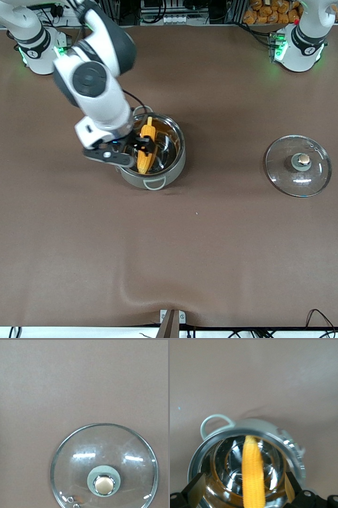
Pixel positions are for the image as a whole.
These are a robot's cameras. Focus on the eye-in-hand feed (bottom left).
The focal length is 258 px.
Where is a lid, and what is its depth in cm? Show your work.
Location: (133, 467)
Edges: (50, 475), (158, 475)
Apparent size = 158 - 50 = 108 px
Actual size: about 24.2 cm
Distance from the camera = focal length * actual size / apparent size = 258 * 24.2 / 108 = 57.8 cm
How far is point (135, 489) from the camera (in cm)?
58.0
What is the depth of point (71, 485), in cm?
58.4
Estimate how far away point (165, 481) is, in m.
0.576
